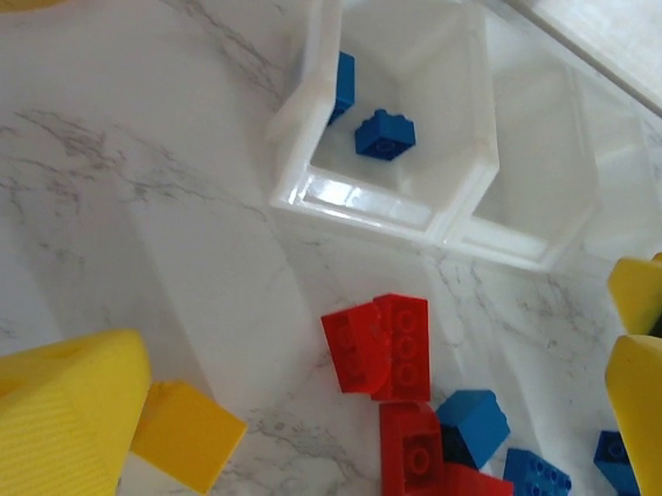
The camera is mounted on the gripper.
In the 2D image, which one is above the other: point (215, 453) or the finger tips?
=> The finger tips.
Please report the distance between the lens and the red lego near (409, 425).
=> ~0.27 m.
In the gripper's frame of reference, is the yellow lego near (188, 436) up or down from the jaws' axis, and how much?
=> 0.11 m down.
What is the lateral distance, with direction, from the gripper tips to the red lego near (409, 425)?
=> 0.02 m right.
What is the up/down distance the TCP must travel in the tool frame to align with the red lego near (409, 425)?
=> 0.17 m down.
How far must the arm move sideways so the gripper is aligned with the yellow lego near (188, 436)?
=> 0.08 m left.
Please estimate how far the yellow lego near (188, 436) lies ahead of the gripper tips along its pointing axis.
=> ~0.05 m.
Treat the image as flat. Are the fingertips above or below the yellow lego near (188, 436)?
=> Above.
